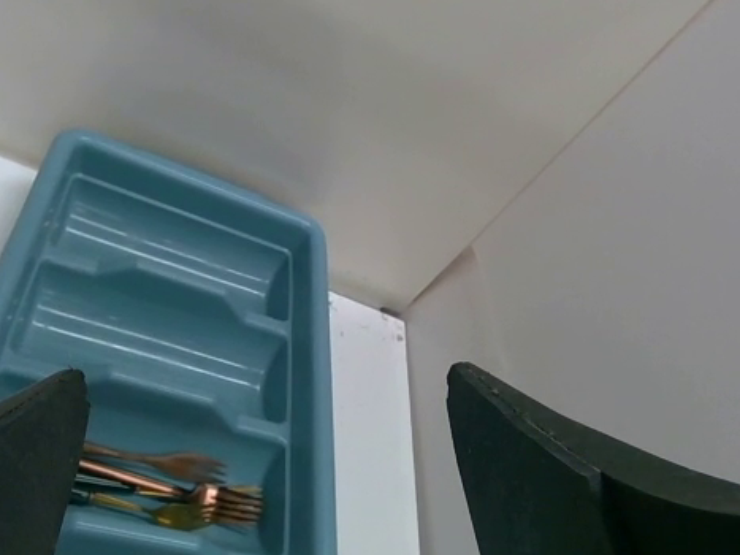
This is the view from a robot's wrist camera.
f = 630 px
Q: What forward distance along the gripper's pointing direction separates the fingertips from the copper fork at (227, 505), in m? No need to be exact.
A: 0.12 meters
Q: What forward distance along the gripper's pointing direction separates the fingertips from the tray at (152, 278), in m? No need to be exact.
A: 0.30 meters
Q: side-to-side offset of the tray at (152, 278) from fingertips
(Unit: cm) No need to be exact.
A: Left 12 centimeters
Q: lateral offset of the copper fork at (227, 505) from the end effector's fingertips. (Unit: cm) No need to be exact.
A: Left 5 centimeters
